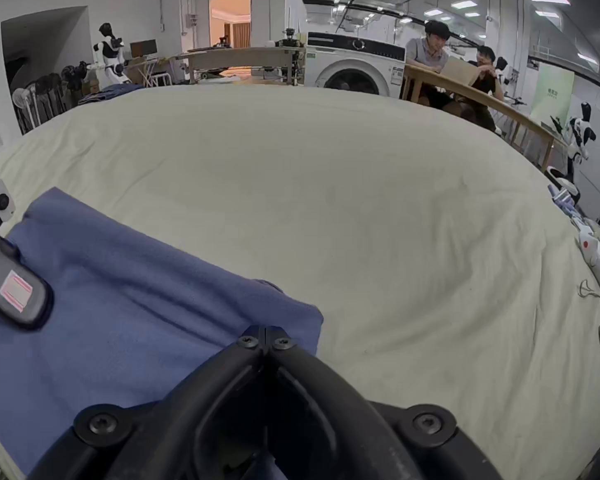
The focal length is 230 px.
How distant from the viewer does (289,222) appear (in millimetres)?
186

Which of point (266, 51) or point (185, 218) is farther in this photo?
point (266, 51)

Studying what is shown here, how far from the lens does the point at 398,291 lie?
15.1 cm

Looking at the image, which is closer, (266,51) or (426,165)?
(426,165)

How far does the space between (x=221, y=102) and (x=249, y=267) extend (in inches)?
20.32

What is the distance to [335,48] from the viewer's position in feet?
3.310

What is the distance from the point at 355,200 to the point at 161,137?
304mm

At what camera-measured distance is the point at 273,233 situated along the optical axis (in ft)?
0.574

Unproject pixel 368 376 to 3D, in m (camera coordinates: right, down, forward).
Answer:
(0.039, 0.072, 0.110)

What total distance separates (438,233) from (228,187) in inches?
7.99

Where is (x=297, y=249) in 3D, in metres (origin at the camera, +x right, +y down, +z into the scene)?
(-0.002, 0.007, 0.167)

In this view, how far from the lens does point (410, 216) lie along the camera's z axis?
212 millimetres

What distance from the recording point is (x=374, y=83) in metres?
1.149

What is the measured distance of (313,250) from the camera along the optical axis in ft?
0.550

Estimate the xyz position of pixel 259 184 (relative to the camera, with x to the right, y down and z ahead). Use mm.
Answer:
(-39, -54, 221)

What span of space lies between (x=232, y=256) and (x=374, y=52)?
56.40 inches

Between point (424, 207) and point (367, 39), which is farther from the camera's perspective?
point (367, 39)

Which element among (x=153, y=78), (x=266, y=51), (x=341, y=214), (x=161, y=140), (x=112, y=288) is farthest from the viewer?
(x=153, y=78)

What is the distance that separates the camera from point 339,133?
1.179 feet

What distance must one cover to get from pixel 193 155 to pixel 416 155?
1.086 ft

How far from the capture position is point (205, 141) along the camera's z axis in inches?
11.48

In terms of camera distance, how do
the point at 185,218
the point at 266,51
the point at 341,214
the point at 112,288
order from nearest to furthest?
the point at 112,288, the point at 185,218, the point at 341,214, the point at 266,51

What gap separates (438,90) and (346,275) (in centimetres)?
223.0
